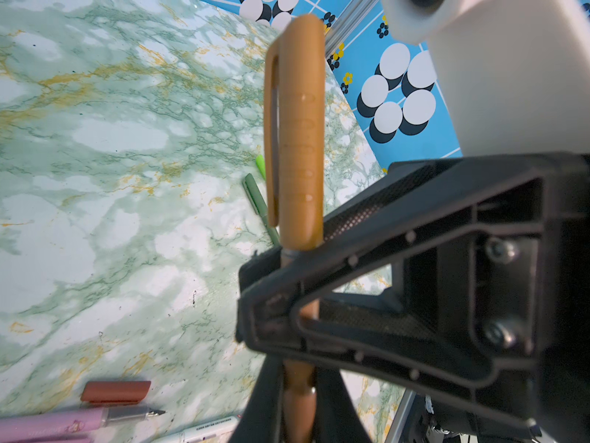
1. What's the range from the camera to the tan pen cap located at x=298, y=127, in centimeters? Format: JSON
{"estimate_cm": 6}
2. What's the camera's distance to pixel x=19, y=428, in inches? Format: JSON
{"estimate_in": 6}
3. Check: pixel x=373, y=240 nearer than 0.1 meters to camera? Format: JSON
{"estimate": true}
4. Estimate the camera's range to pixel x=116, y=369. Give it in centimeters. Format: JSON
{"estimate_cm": 20}
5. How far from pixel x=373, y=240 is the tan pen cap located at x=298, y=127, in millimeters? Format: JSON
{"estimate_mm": 33}
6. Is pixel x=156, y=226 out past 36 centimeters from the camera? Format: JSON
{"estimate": false}
